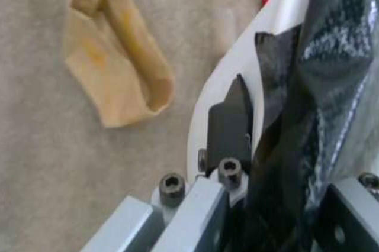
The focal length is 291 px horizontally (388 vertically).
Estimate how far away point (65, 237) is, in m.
0.407
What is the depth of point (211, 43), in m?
0.613
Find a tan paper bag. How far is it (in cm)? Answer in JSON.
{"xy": [114, 55], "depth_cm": 43.7}
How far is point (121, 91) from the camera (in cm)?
44.3
